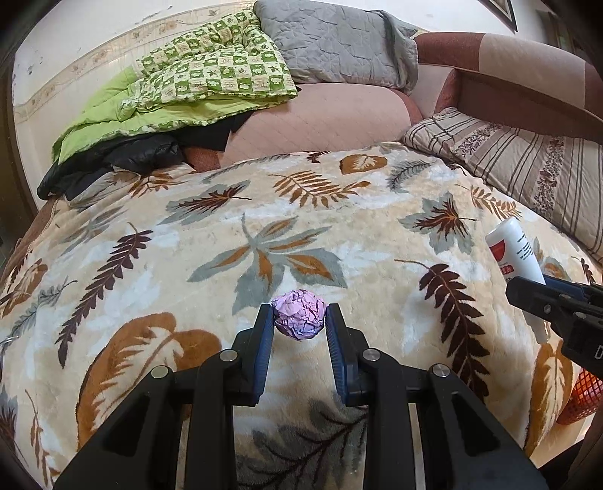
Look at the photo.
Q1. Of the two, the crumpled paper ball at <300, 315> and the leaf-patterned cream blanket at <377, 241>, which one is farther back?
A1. the leaf-patterned cream blanket

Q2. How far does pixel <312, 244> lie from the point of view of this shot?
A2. about 26.2 centimetres

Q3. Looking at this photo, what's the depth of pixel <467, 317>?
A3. about 16.3 centimetres

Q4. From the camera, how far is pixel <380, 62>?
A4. about 60.7 centimetres

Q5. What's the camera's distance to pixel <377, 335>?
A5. about 16.4 centimetres

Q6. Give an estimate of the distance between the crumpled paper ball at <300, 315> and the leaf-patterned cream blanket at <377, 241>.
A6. about 18.5 centimetres

